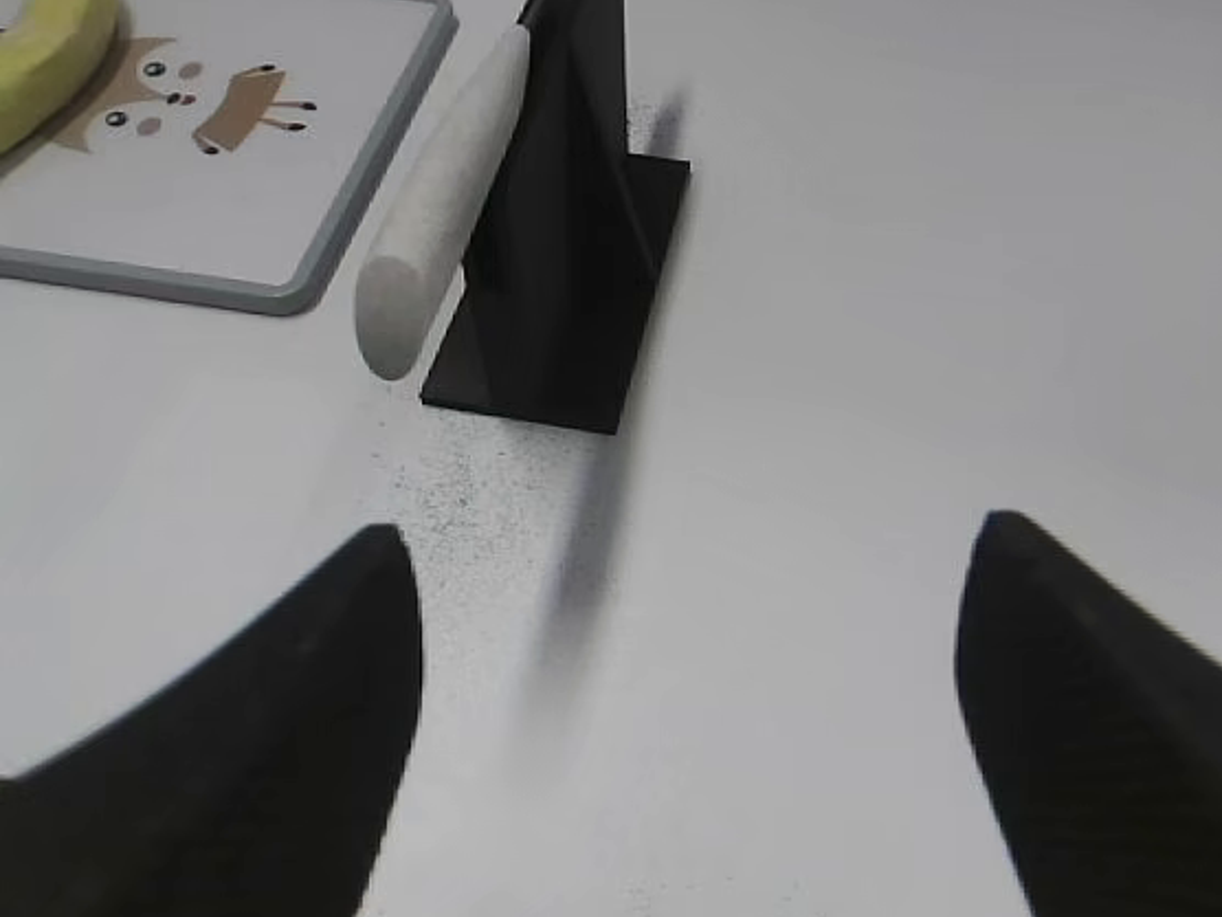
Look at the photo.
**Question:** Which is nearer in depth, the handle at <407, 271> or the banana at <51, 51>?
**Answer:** Should be the handle.

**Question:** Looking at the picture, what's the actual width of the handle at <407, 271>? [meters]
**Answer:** 0.023 meters or so.

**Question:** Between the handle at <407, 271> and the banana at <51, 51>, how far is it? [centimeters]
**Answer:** Just about 34.7 centimeters.

